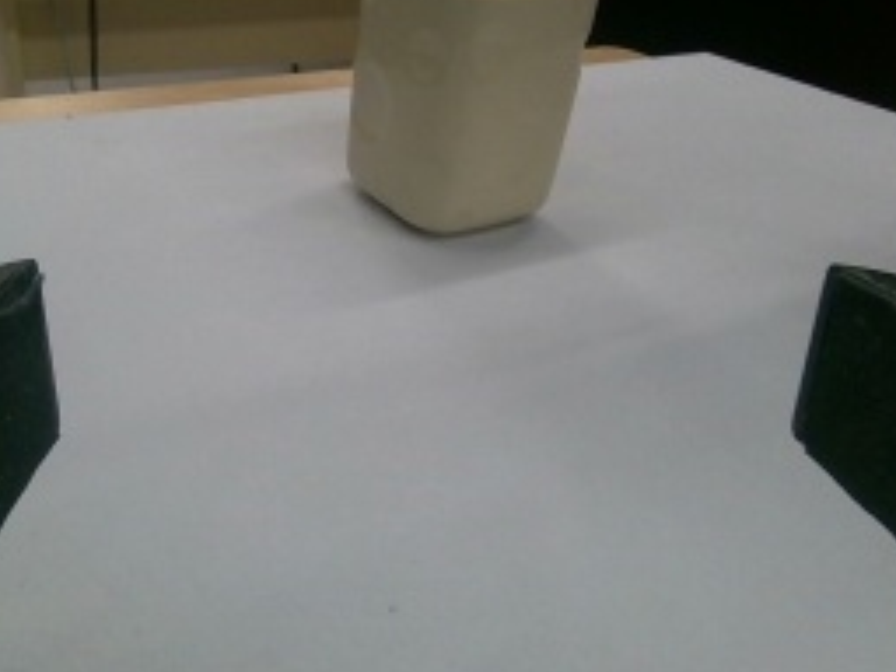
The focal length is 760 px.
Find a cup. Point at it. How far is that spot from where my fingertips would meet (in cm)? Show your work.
Where the fingertips would meet: at (415, 323), depth ≈ 11.2 cm
Cup: at (477, 19), depth ≈ 28.5 cm
Ahead = object depth - fingertip depth = 28.5 - 11.2 = 17.3 cm
Right of the fingertips ≈ 4.0 cm
Down from the fingertips ≈ -10.4 cm
Distance = √(ahead² + right² + down²) = √(17.3² + 4.0² + (-10.4)²) = 20.6 cm
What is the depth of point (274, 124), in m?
0.445
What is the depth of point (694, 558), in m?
0.195
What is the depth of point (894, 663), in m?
0.174
